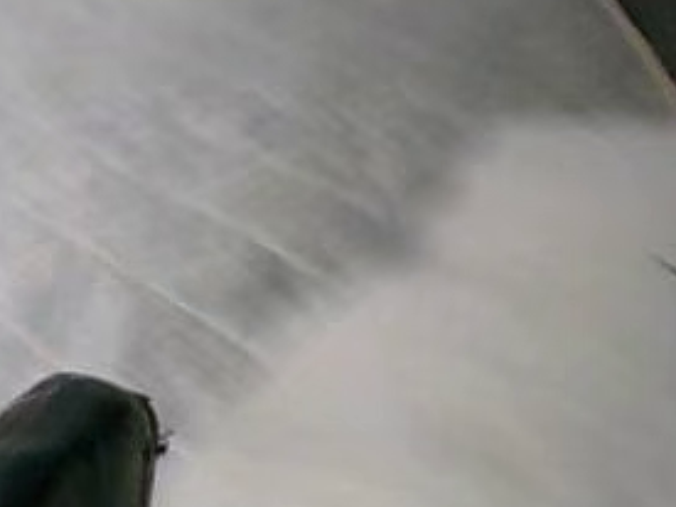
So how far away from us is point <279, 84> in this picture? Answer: It's roughly 0.959m from the lens.
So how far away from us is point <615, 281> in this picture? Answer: It's roughly 0.424m from the lens.
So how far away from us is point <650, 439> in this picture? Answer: It's roughly 0.351m from the lens.
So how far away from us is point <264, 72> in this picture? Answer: It's roughly 0.978m from the lens.
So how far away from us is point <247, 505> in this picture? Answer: It's roughly 0.359m from the lens.
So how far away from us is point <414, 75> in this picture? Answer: It's roughly 0.975m from the lens.
